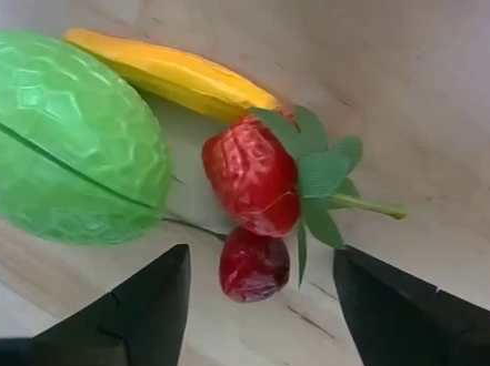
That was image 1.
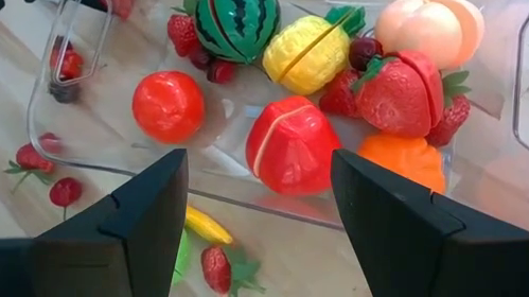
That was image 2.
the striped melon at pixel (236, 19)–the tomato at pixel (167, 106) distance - 8 centimeters
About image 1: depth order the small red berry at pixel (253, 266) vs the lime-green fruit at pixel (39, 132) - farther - the small red berry
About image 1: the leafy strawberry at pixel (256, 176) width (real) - 2 centimeters
